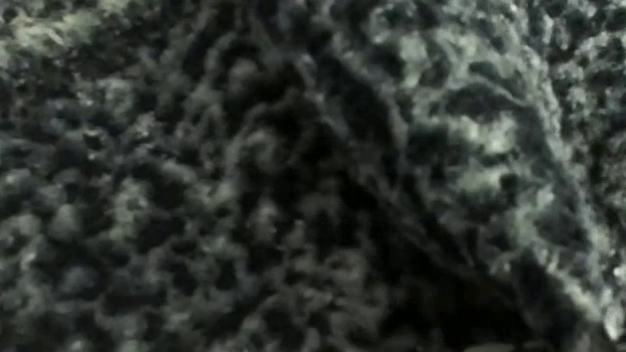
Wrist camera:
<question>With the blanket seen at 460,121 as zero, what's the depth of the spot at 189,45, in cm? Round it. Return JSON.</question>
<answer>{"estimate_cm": 8}</answer>
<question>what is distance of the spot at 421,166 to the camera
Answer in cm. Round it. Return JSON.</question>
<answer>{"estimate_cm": 15}</answer>
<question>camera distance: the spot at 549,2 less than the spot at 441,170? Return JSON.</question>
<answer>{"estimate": false}</answer>
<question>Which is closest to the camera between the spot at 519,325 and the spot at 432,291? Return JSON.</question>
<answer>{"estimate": "spot at 519,325"}</answer>
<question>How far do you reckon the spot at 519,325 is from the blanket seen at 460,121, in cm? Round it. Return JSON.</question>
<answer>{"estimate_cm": 4}</answer>
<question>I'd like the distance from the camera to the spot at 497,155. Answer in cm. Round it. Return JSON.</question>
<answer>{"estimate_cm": 14}</answer>
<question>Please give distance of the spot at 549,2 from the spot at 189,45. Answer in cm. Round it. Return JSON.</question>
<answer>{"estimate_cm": 11}</answer>
